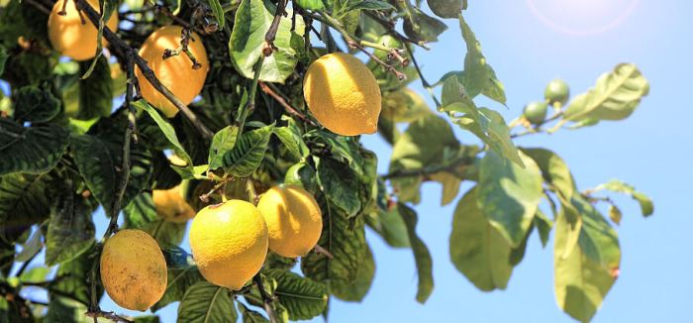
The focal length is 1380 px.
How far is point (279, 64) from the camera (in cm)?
105.3
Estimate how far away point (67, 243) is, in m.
1.220
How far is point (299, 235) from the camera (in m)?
1.066
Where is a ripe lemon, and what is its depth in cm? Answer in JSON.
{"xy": [172, 68], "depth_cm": 111.7}
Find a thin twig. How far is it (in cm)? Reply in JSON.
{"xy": [284, 103], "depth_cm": 115.2}
